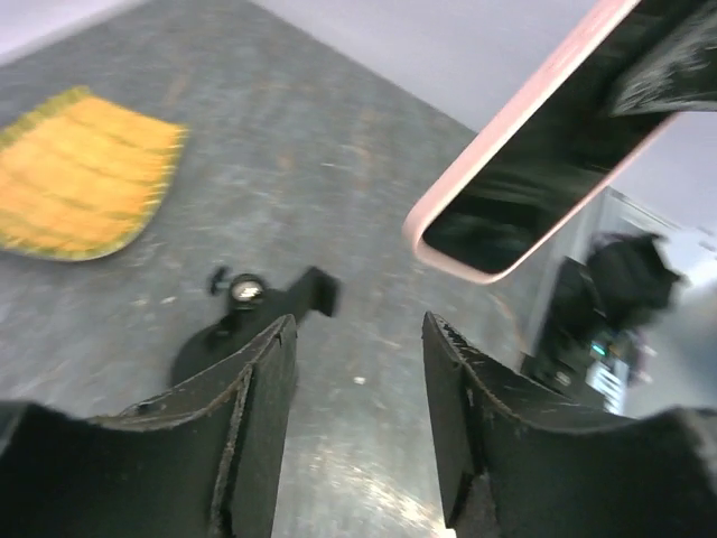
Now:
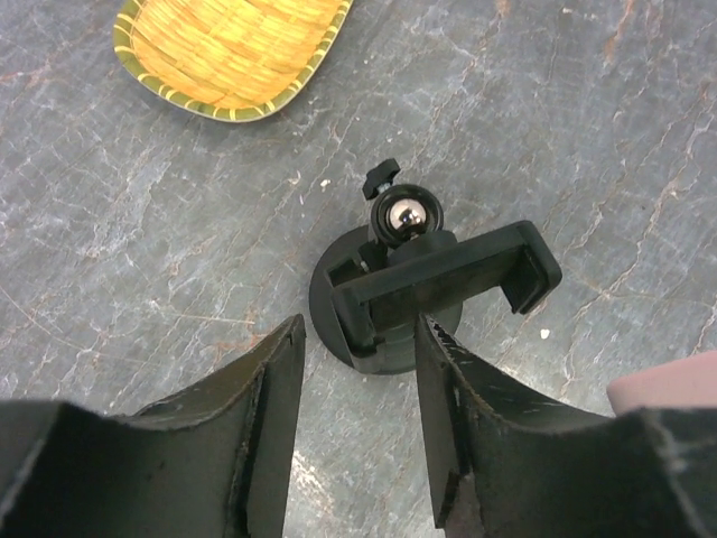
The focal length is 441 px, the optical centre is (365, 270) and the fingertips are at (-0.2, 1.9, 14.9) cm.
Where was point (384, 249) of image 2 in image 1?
[238, 318]
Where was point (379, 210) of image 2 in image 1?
[231, 290]
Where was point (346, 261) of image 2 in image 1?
[211, 333]
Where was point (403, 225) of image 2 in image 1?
[251, 296]
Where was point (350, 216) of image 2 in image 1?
[195, 323]
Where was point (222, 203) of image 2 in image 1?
[73, 330]
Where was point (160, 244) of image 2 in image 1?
[9, 377]
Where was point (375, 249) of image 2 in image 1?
[231, 320]
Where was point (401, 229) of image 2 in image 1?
[250, 298]
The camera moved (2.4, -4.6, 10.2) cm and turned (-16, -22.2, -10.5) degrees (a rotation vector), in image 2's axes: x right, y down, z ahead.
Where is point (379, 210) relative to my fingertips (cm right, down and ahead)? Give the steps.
Match in image 1: (231, 290)
Lens distortion: small
With the camera's turn undone = (231, 290) rotated by (16, 22.2, 10.5) degrees = (415, 157)
Shift in y = 157 − 210 = -53 px
Pixels from centre = 157 − 270 = -113 px
Depth = (focal length × move down − pixels from centre × move ahead) ÷ shift = (441 × (-4.6) − (-113) × 10.2) ÷ (-53) = (-2028.6 − (-1152.6)) ÷ (-53) = -876 ÷ (-53) = 16.5 cm
Right of the camera = (x − centre x) × depth ÷ focal length = (379 − 365) × 16.5 ÷ 441 = 0.5 cm
Down from the camera = (y − centre y) × depth ÷ focal length = (210 − 270) × 16.5 ÷ 441 = -2.2 cm
Offset = (right, down, depth) − fingertips = (0.5, -2.2, 16.5) − (-0.2, 1.9, 14.9) = (0.7, -4.1, 1.6) cm
Between the fingers? no
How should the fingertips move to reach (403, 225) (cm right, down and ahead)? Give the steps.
Match in image 1: (251, 296)
Lens distortion: small
With the camera's turn undone = (251, 296) rotated by (16, 22.2, 10.5) degrees = (433, 166)
Shift in y = 166 − 225 = -59 px
Pixels from centre = 166 − 270 = -104 px
Depth = (focal length × move down − pixels from centre × move ahead) ÷ shift = (441 × (-4.6) − (-104) × 10.2) ÷ (-59) = (-2028.6 − (-1060.8)) ÷ (-59) = -967.8 ÷ (-59) = 16.4 cm
Right of the camera = (x − centre x) × depth ÷ focal length = (403 − 365) × 16.4 ÷ 441 = 1.4 cm
Down from the camera = (y − centre y) × depth ÷ focal length = (225 − 270) × 16.4 ÷ 441 = -1.7 cm
Offset = (right, down, depth) − fingertips = (1.4, -1.7, 16.4) − (-0.2, 1.9, 14.9) = (1.6, -3.6, 1.5) cm
Between the fingers? no
